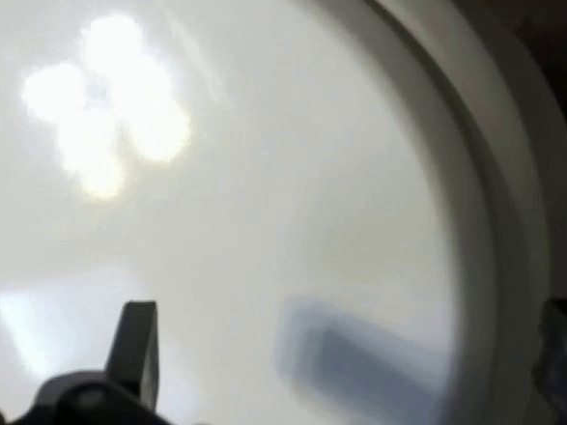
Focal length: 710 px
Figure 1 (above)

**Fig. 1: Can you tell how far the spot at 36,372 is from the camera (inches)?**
About 8.6 in from the camera.

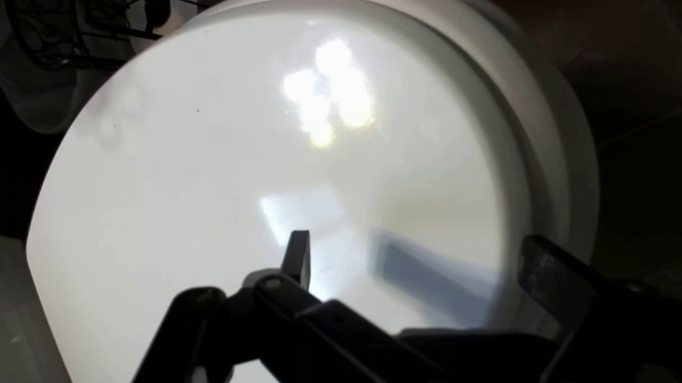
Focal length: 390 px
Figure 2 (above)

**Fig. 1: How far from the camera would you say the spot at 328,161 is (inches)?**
7.3 in from the camera.

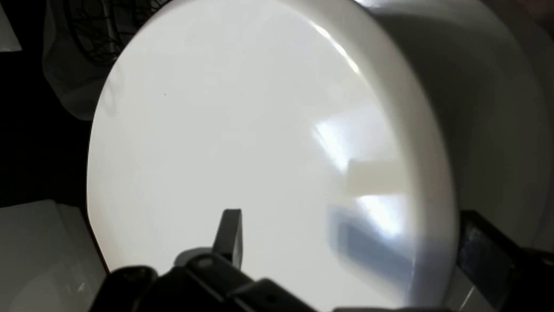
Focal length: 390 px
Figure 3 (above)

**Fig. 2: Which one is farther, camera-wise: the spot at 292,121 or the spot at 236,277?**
I'd go with the spot at 236,277.

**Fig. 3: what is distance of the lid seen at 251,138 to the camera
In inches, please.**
About 7.4 in.

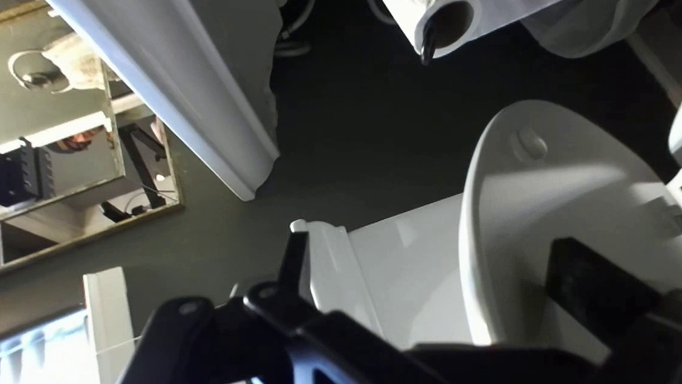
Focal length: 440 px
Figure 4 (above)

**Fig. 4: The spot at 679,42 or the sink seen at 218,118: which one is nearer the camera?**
It's the sink seen at 218,118.

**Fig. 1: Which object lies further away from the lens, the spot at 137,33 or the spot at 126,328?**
The spot at 137,33 is the farther one.

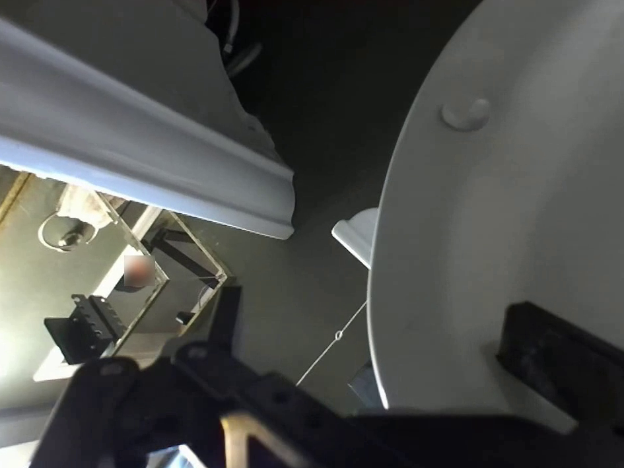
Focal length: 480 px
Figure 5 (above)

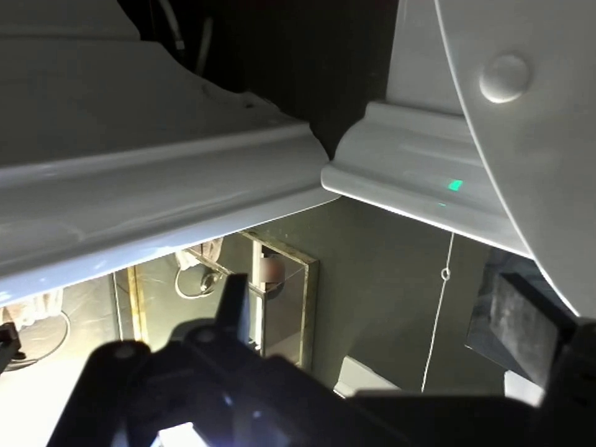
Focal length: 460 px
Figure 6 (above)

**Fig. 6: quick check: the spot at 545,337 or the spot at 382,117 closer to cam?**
That's the spot at 545,337.

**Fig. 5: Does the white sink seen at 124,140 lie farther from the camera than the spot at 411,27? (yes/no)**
No.

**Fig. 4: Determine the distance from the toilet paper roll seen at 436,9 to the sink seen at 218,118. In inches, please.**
Around 16.4 in.

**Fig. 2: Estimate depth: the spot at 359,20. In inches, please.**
It's 6.8 in away.

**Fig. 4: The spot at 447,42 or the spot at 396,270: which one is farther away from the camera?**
It would be the spot at 396,270.

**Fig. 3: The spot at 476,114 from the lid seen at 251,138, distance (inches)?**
About 4.6 in, straight-line.

